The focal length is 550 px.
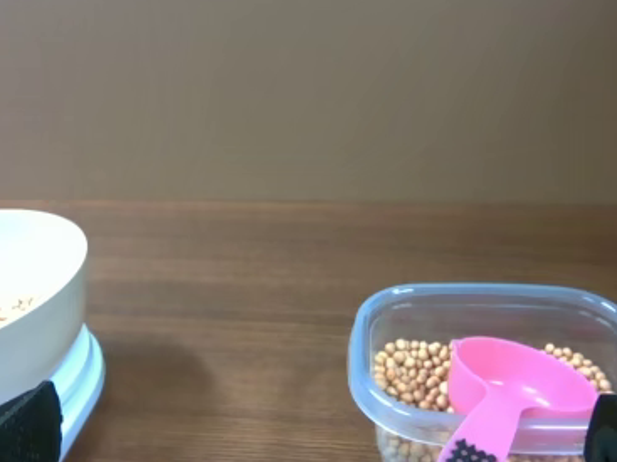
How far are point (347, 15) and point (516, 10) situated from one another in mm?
168

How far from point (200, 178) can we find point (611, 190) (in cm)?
47.1

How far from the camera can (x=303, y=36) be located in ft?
1.816

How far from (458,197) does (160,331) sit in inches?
14.47

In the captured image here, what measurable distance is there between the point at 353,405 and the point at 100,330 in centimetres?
21.0

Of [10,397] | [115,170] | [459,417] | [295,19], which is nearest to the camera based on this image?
[459,417]

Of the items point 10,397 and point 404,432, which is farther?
point 10,397

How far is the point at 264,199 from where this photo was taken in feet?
2.123

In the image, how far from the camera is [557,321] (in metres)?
0.329

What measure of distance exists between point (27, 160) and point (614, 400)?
68.8 cm

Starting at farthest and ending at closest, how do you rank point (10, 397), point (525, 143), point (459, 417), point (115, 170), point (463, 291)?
point (115, 170) > point (525, 143) > point (463, 291) > point (10, 397) > point (459, 417)

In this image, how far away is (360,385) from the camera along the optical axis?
268 mm

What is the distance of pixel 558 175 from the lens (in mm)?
602

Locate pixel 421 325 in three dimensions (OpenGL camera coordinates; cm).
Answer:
(7.1, -5.9, -33.9)

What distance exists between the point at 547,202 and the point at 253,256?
345 millimetres

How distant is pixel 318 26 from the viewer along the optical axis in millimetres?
548

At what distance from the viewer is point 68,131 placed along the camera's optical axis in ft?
2.057

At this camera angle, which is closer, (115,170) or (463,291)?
(463,291)

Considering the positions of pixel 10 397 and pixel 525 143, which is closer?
pixel 10 397

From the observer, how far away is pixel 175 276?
0.500m

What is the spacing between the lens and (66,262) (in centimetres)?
36.7

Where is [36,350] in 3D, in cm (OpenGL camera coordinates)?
(-14.3, -6.3, -29.1)

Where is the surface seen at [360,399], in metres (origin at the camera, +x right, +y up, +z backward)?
(0.026, -0.082, -0.266)
